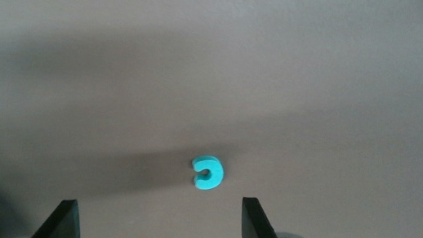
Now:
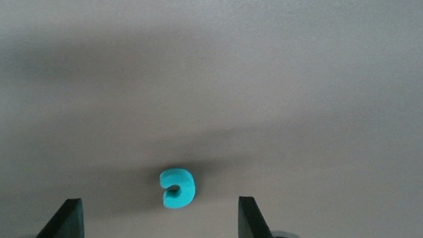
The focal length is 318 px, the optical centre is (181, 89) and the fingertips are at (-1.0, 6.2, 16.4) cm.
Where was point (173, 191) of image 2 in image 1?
[203, 174]
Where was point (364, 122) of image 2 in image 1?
[368, 119]
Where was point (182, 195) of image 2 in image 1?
[212, 178]
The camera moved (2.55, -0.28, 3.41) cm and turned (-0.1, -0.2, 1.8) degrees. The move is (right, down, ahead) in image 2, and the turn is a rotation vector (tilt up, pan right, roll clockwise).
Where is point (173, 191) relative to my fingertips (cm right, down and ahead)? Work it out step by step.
Same point in image 1: (203, 174)
Lens distortion: small
With the camera's turn undone = (203, 174) rotated by (0.1, 0.2, -1.8) degrees = (207, 173)
Shift in x = 207 - 173 = 34 px
Pixels from centre = 207 - 181 = 26 px
Depth = (focal length * move right - pixels from centre * move ahead) / shift = (318 * 2.55 - 26 * 3.41) / 34 = (810.9 - 88.66) / 34 = 722.24 / 34 = 21.2 cm
Right of the camera = (x - centre x) * depth / focal length = (173 - 181) * 21.2 / 318 = -0.5 cm
Down from the camera = (y - centre y) * depth / focal length = (191 - 89) * 21.2 / 318 = 6.8 cm
Offset = (right, down, depth) - fingertips = (-0.5, 6.8, 21.2) - (-1.0, 6.2, 16.4) = (0.5, 0.6, 4.8) cm
Would closing now pinch that exact spot? no
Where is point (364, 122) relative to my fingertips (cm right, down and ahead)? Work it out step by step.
Same point in image 1: (368, 119)
Lens distortion: small
With the camera's turn undone = (368, 119) rotated by (0.1, 0.2, -1.8) degrees = (370, 113)
Shift in y = 113 - 122 = -9 px, too small to triangulate
Estimated depth: about 21.1 cm
Right of the camera: about 12.3 cm
Down from the camera: about 2.2 cm
Offset = (right, down, depth) - fingertips = (12.3, 2.2, 21.1) - (-1.0, 6.2, 16.4) = (13.3, -4.0, 4.7) cm
Would closing now pinch that exact spot? no
